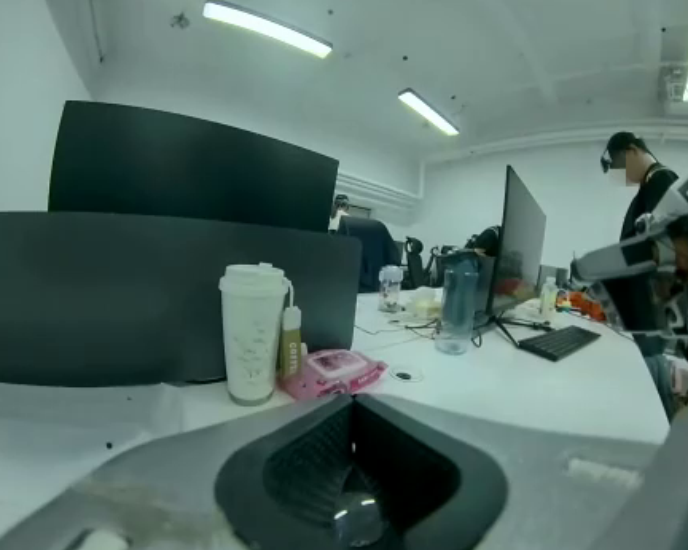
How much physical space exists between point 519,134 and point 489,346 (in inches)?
146.75

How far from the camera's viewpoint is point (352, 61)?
224.8 centimetres

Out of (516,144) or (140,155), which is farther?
(516,144)

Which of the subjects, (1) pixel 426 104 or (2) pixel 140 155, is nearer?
(2) pixel 140 155

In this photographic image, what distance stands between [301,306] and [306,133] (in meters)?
3.208

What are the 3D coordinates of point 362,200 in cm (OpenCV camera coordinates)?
(29.0, -118.5, 368.1)

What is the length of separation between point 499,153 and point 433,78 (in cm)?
145.8

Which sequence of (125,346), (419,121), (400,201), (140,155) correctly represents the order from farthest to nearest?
(400,201), (419,121), (140,155), (125,346)

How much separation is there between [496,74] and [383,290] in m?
3.246

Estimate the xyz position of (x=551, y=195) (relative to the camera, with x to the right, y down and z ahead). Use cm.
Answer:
(264.0, -100.4, 239.8)

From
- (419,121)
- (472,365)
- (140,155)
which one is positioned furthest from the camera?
(419,121)

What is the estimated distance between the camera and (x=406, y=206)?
4.254m

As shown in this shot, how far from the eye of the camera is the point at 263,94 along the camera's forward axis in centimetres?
253.4

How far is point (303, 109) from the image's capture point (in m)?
2.838

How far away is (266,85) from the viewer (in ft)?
8.298

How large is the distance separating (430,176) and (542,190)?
1.910 meters

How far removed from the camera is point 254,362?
29.1 cm

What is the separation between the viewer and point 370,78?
2.522m

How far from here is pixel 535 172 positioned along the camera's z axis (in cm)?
254.3

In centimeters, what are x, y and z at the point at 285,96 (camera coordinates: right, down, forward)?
(-77.0, -236.0, 268.7)

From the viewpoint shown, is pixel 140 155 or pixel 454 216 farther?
pixel 454 216

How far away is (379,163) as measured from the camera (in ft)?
11.842

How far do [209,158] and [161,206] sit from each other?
0.128 meters
